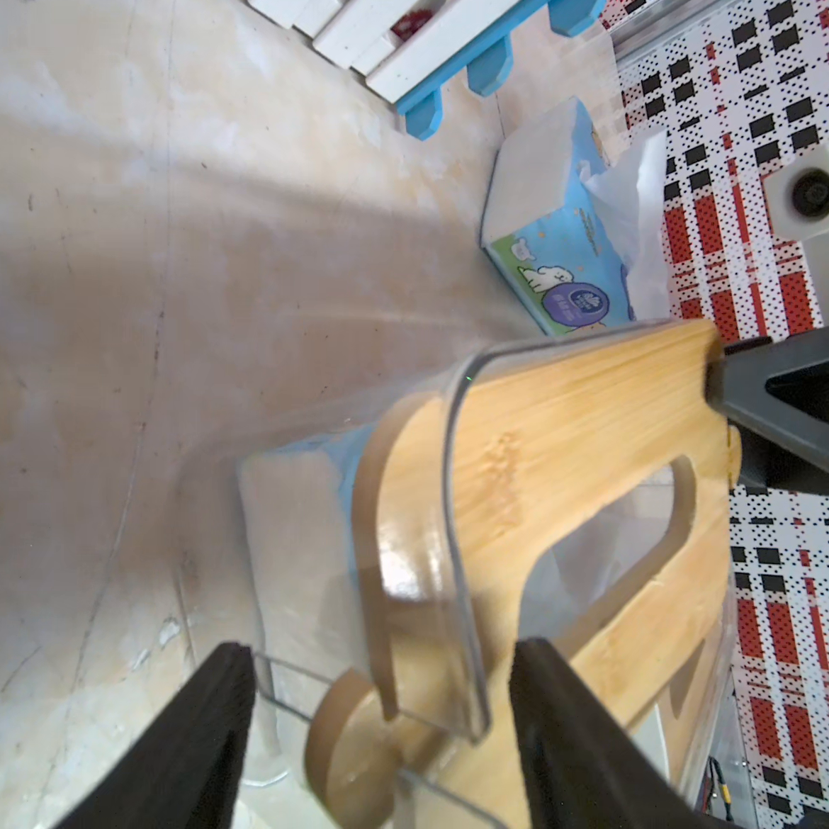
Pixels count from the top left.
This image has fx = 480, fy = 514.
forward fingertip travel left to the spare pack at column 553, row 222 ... 214 millimeters.
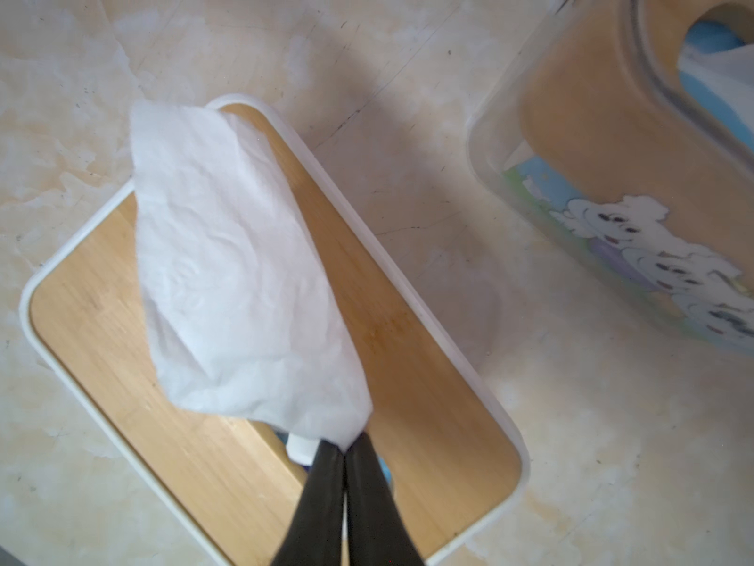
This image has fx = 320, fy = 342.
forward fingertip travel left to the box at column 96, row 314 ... 34 millimeters.
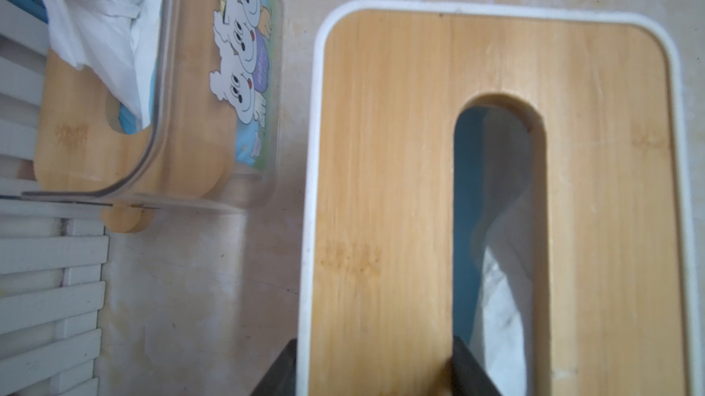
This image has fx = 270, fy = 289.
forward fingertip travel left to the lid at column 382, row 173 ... 16 millimeters.
